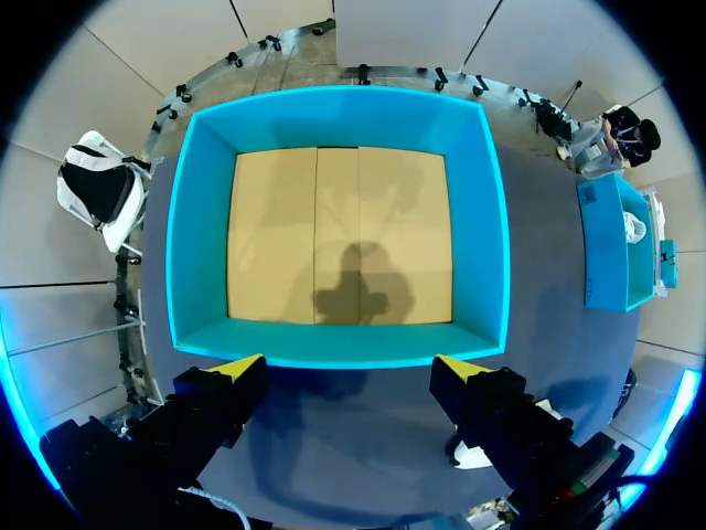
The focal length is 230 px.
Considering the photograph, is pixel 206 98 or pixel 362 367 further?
pixel 206 98

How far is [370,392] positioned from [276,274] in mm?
240

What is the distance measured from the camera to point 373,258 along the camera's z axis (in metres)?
0.339

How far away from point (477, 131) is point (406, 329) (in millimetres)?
280

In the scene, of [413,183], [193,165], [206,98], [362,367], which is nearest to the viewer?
[362,367]

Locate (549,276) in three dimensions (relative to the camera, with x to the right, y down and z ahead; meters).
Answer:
(0.405, 0.012, 0.347)

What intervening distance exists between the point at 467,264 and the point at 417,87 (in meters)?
1.456

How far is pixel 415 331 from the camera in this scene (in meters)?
0.296

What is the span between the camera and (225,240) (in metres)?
0.330

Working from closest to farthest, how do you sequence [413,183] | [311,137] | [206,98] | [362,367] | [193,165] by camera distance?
[362,367], [193,165], [311,137], [413,183], [206,98]

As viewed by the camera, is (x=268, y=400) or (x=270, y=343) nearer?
(x=270, y=343)

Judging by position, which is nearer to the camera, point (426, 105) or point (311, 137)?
point (426, 105)

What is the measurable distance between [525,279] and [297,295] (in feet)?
1.329

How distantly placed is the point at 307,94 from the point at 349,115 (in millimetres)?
66

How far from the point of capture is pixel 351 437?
1.127ft

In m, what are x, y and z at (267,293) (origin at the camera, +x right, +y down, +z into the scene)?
(-0.126, 0.034, 0.337)

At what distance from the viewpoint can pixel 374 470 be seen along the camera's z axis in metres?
0.344

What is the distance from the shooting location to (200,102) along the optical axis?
107.9 cm

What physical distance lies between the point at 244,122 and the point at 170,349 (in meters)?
0.426

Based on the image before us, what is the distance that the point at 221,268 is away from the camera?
319 mm

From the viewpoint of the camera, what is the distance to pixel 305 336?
10.95 inches

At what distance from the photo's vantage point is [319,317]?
13.27 inches

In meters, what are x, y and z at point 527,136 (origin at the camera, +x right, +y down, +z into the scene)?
(1.288, -0.977, 1.114)
